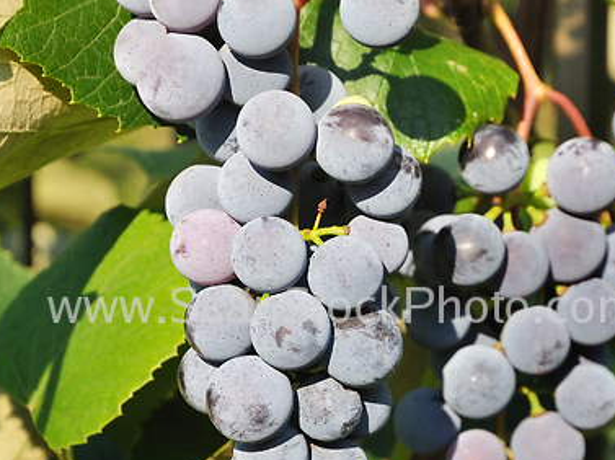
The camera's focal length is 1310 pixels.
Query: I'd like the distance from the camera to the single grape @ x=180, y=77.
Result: about 27.3 centimetres
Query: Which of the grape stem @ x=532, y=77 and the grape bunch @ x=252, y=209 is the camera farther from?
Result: the grape stem
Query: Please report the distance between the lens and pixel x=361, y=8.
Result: about 27.9 centimetres
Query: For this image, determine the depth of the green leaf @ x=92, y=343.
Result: about 33.3 centimetres
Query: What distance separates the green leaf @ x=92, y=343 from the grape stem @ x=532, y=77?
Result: about 13.1 centimetres
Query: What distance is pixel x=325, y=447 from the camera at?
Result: about 28.0 centimetres
